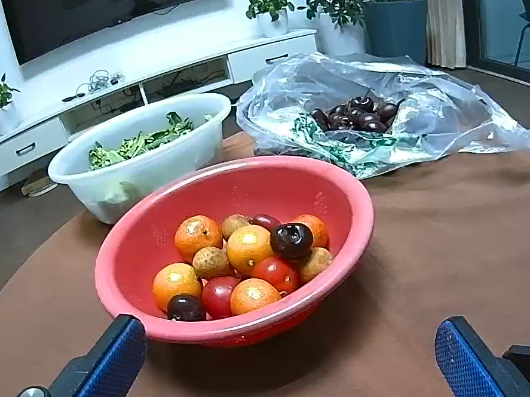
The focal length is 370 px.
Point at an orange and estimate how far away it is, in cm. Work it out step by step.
Position in the image: (199, 231)
Edges: (175, 246), (218, 225)
Size in the image = √((218 - 175)² + (246 - 225)²) = 48 px
Real size ≈ 3.8 cm
Distance from the camera = focal length × real size / size in the image = 370 × 3.8 / 48 = 29.3 cm
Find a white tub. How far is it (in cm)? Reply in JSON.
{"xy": [110, 191], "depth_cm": 32.7}
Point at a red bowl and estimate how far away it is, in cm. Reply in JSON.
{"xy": [282, 188], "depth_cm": 30.6}
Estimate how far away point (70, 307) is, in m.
0.276
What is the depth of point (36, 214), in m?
1.646
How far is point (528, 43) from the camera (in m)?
2.105
